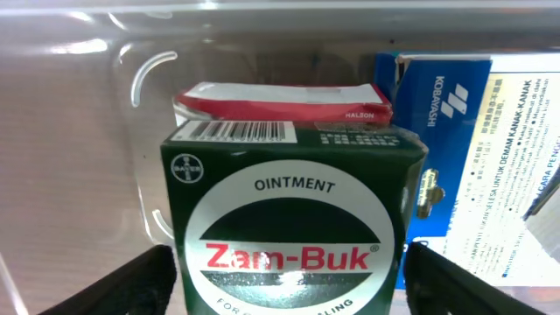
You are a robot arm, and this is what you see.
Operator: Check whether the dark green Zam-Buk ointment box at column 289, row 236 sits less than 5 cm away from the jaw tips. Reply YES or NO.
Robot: YES
